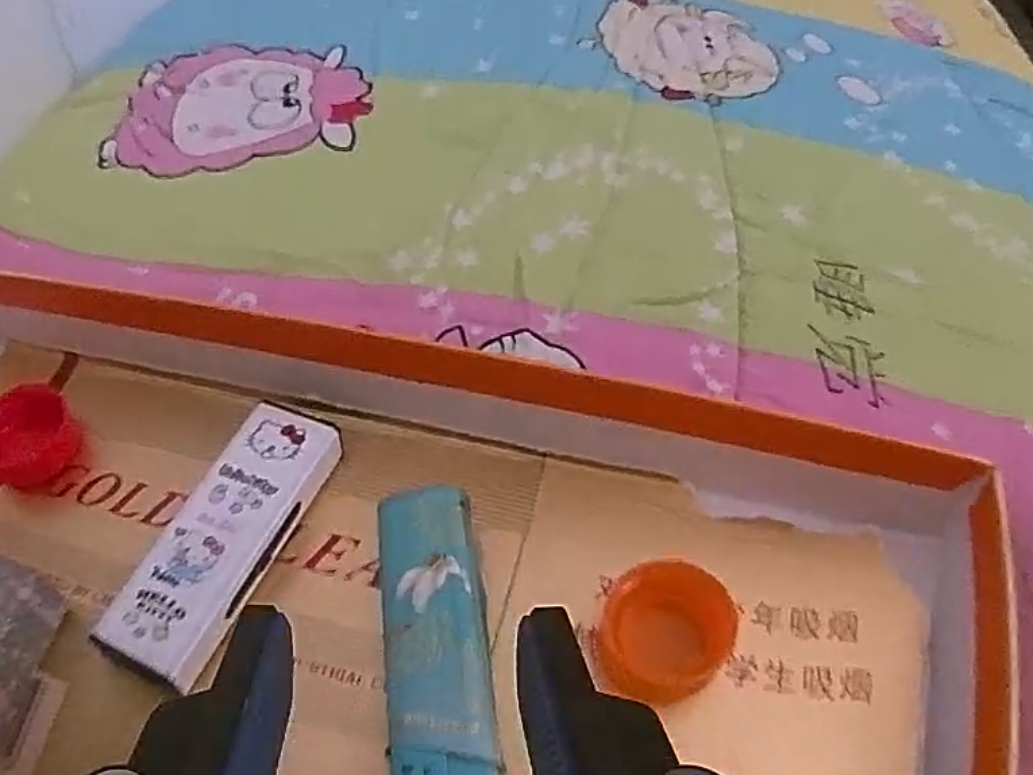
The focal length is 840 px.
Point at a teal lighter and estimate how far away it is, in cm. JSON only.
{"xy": [443, 741], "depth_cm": 15.5}
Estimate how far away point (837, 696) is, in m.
0.16
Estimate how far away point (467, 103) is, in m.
0.32
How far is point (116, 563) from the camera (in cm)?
20.2
